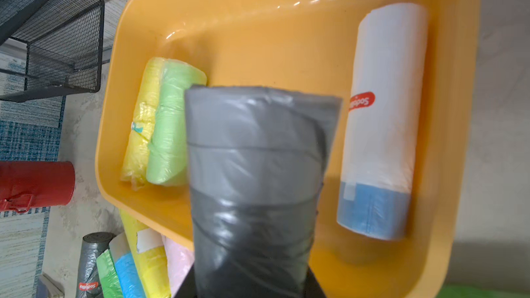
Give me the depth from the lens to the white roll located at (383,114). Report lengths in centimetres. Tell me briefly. Roughly 14.6 centimeters.
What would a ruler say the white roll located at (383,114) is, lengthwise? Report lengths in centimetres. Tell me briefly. 14.5 centimeters, roughly.
